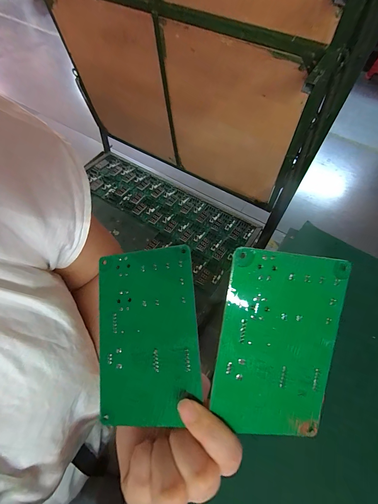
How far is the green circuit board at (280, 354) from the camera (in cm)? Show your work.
Endpoints: (293, 253), (262, 434)
True size ~ 11.7 cm
Size in the image = sqrt((293 - 262)**2 + (434 - 253)**2) = 184 px
Focal length ~ 250 px
Depth = focal length * true size / size in the image = 250 * 11.7 / 184 = 15.9 cm
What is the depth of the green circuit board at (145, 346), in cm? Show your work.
Endpoints: (148, 250), (152, 427)
True size ~ 12.8 cm
Size in the image = sqrt((152 - 148)**2 + (427 - 250)**2) = 177 px
Depth = focal length * true size / size in the image = 250 * 12.8 / 177 = 18.1 cm
